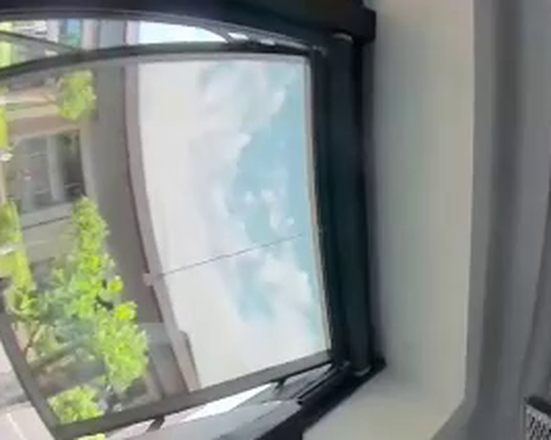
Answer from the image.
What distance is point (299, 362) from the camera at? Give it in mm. 790 mm
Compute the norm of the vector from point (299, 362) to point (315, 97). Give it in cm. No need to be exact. 65 cm
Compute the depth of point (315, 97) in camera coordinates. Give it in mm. 638 mm
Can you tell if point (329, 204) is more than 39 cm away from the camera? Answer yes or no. yes
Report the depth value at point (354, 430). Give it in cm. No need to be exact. 60 cm
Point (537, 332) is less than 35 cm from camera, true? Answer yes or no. no
